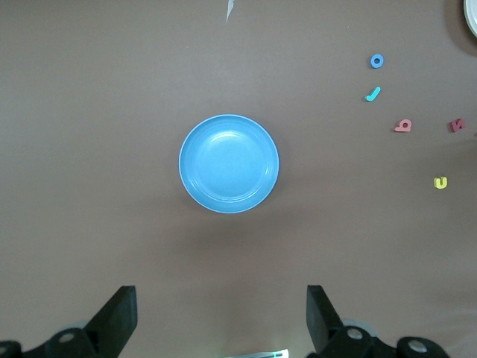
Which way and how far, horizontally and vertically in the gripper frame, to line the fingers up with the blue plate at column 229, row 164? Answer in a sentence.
The gripper should go 1.4 cm left and 6.1 cm up.
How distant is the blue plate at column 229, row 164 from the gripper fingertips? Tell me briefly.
43.6 cm in a straight line.
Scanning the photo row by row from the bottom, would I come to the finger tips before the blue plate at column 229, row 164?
Yes.
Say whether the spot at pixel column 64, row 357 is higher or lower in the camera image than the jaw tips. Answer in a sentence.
In the camera image, the spot at pixel column 64, row 357 appears lower than the jaw tips.
